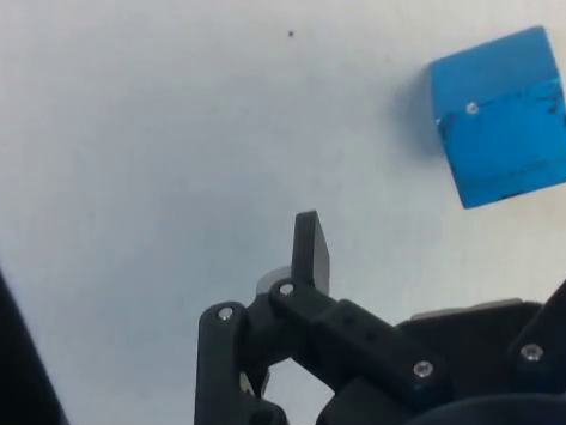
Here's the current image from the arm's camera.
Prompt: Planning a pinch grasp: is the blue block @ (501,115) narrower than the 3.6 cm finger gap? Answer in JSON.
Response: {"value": false}

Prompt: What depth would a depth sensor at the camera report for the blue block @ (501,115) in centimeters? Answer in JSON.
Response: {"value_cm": 28.9}

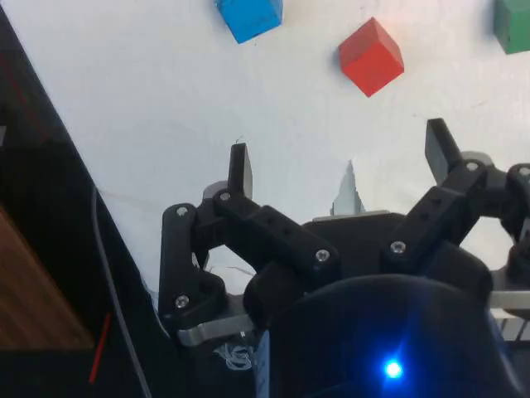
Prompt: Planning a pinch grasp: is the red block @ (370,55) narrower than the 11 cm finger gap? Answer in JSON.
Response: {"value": true}

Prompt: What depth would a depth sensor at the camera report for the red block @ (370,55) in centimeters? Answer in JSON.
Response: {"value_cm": 52.1}

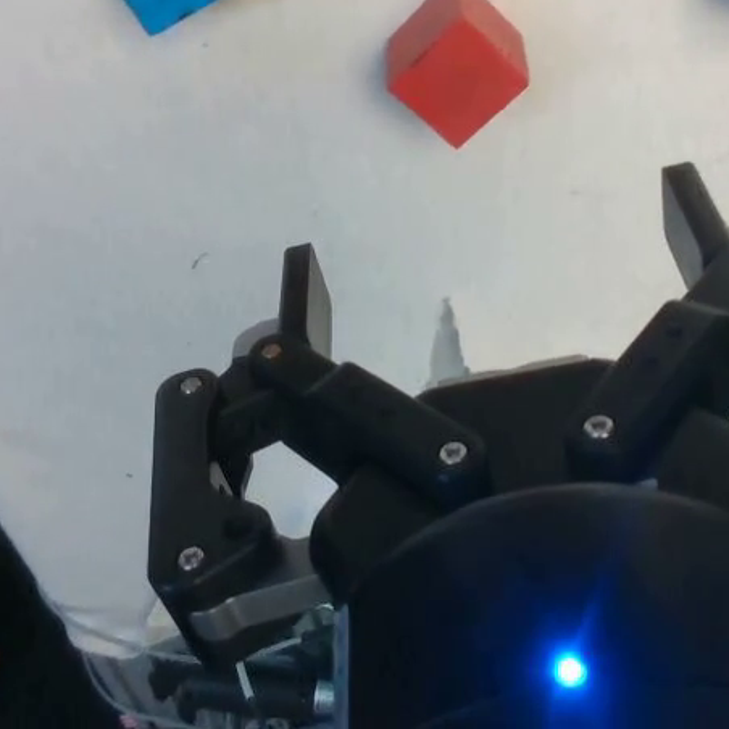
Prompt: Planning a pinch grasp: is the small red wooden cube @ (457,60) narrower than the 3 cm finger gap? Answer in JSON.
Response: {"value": false}

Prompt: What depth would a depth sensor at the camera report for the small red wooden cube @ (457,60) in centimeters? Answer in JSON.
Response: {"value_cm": 45.2}

